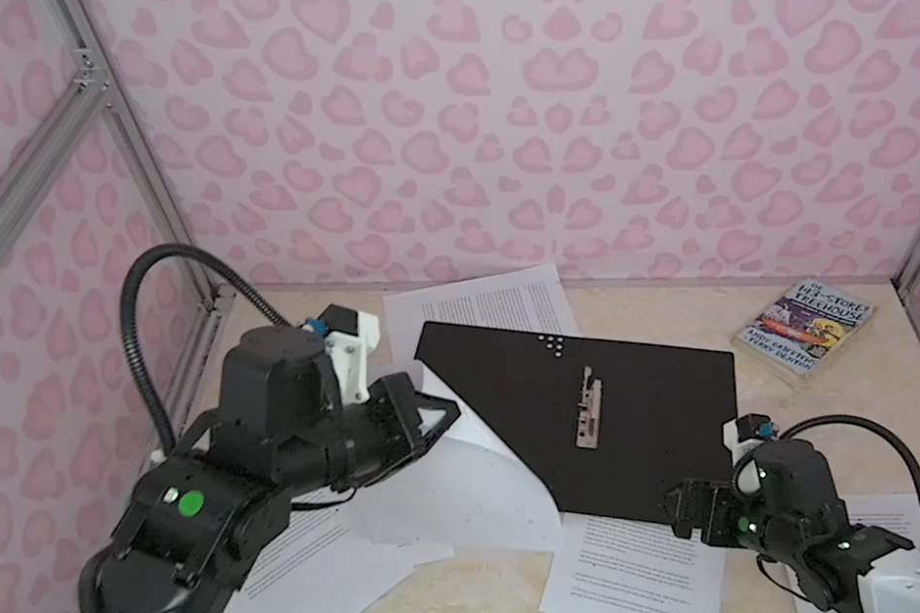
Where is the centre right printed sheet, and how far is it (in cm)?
(646, 581), 90.8 cm
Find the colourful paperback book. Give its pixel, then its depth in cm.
(805, 326), 114.7 cm
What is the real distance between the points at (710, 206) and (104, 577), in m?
0.983
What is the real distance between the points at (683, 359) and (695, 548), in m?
0.313
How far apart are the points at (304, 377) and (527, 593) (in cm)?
51.7
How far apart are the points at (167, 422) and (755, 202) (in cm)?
93.4
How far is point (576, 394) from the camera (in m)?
1.086
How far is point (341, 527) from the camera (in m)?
0.953
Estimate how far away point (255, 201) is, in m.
1.136
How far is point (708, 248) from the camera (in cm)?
122.5
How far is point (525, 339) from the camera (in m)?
1.166
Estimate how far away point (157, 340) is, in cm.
114.4
